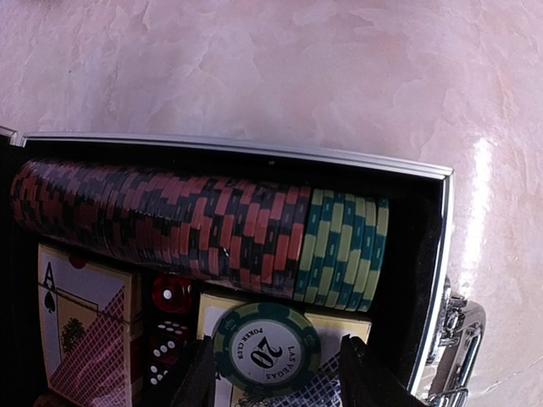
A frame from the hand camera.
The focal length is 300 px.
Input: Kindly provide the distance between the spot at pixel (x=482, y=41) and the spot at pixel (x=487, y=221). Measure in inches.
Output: 3.9 inches.
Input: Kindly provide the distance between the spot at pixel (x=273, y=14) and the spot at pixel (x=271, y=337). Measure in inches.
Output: 6.0 inches.
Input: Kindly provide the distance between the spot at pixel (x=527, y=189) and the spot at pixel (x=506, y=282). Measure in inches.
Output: 1.9 inches.
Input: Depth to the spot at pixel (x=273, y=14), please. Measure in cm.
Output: 13.7 centimetres.
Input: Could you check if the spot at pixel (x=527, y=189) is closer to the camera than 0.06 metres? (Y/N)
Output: N.
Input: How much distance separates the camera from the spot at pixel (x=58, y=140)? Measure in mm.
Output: 116 millimetres.
